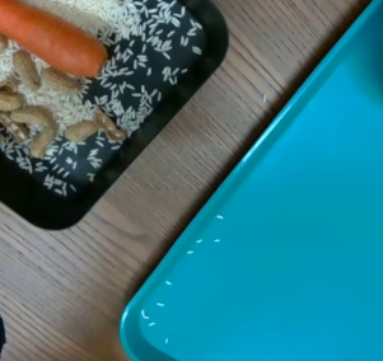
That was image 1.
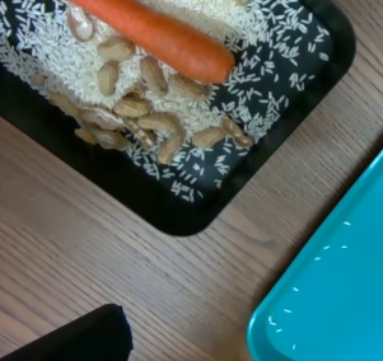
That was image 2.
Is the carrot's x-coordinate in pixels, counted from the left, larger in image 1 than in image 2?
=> no
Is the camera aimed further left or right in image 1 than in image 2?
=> right
